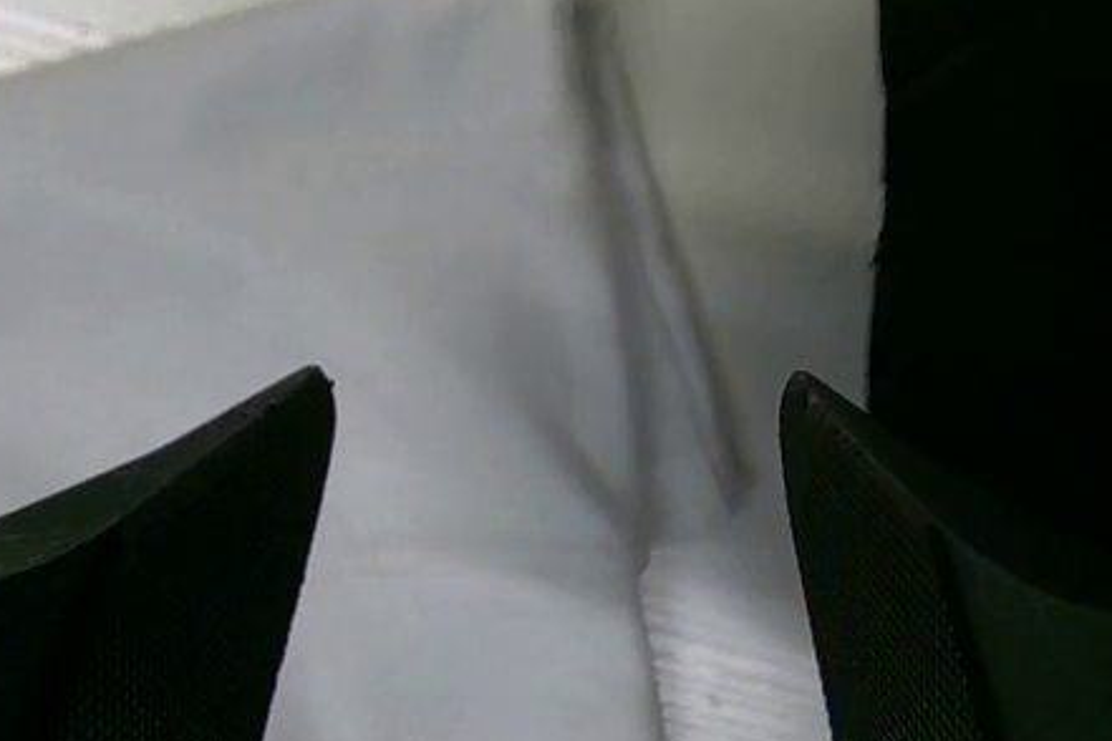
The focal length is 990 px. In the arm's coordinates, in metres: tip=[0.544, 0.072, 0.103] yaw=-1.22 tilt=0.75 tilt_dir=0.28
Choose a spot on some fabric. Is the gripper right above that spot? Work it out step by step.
Fabric: pixel (387, 185)
Going straight down, the gripper lands at: (547, 305)
Gap right in the image ≈ -0.036 m
Gap up in the image ≈ 0.027 m
Image right, in the arm's axes = (cos(yaw), sin(yaw)) = (cos(-1.22), sin(-1.22)) = (0.344, -0.939)
Image up, in the arm's axes = (-sin(yaw), cos(yaw)) = (0.939, 0.344)
Move = gap right × image right + gap up × image up = -0.036 × (0.344, -0.939) + 0.027 × (0.939, 0.344) = (0.013, 0.043) m
Target = tip + move = (0.544, 0.072) + (0.013, 0.043) = (0.557, 0.115) m
Distance to move = √(0.013² + 0.043²) = 0.045 m
Lined up (within 0.02 m)? 0.045 ≥ 0.02, so no
